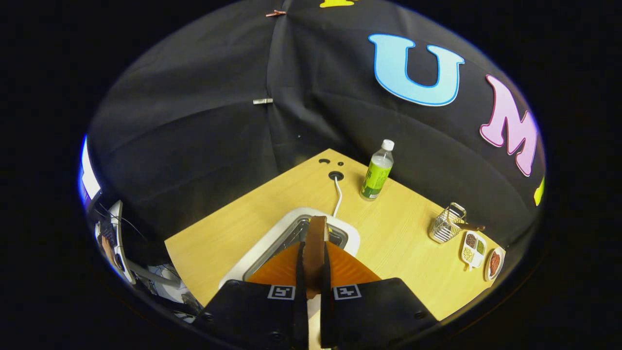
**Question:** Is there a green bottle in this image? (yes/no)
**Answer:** Yes

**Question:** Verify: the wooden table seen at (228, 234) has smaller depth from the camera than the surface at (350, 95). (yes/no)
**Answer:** Yes

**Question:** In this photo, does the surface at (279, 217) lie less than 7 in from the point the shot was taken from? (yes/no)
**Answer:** No

